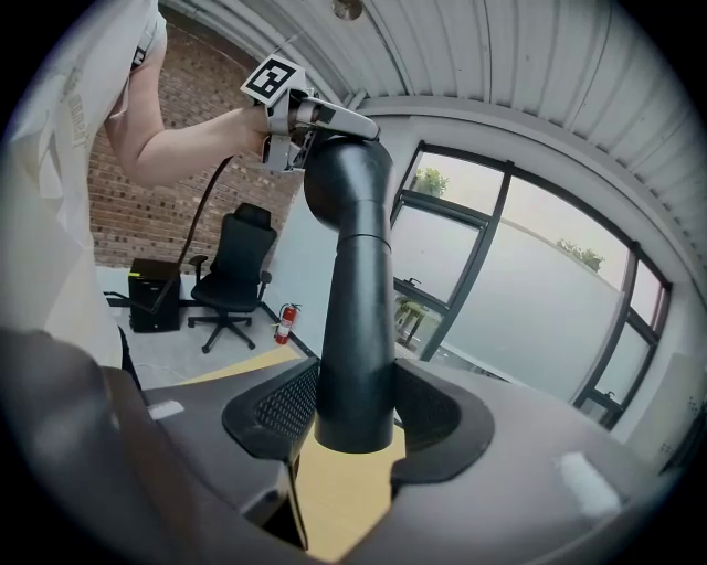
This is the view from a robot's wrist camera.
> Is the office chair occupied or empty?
Empty
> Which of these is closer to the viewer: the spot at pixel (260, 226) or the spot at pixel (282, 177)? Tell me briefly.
The closer one is the spot at pixel (260, 226).
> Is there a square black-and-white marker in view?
Yes, near the person's hand.
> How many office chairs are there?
One.
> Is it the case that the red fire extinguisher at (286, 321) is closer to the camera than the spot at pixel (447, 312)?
no
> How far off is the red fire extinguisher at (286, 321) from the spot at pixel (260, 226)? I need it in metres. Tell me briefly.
~0.95m
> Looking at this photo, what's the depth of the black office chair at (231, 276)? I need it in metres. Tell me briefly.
That's 1.38m.
